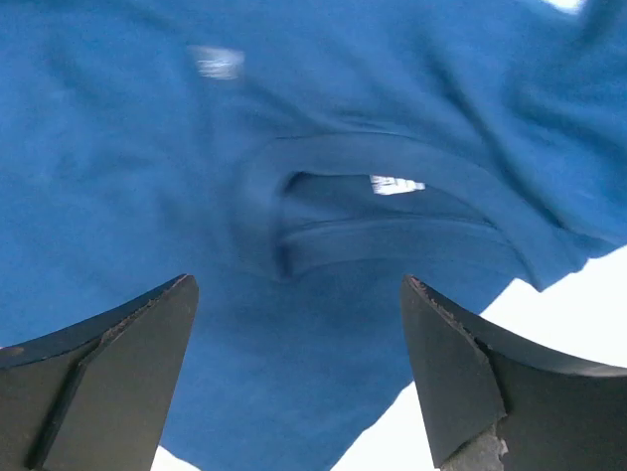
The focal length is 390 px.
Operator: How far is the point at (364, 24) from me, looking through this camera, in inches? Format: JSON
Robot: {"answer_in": 7.4}
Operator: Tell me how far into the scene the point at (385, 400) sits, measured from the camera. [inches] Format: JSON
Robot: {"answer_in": 10.2}
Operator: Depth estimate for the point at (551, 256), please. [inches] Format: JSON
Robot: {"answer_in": 8.5}
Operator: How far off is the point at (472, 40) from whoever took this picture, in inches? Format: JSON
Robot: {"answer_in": 7.3}
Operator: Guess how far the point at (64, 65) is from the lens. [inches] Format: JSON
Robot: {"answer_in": 7.9}
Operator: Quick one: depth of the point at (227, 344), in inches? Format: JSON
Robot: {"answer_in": 10.0}
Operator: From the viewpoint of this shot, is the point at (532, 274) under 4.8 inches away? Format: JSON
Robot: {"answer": false}
